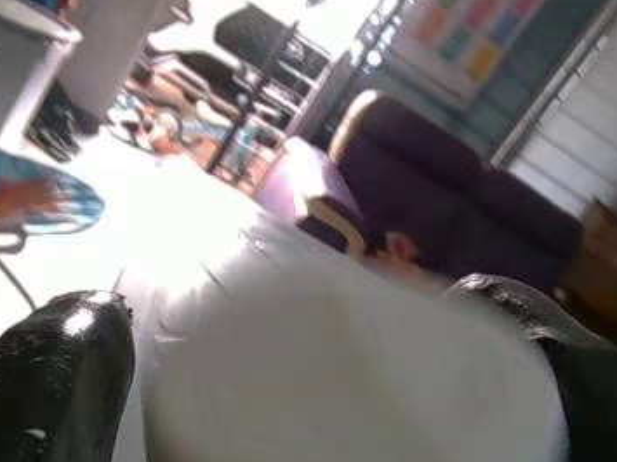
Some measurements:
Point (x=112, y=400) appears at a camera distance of 73 mm.
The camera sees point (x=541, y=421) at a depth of 67 mm.
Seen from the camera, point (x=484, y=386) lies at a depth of 68 mm.
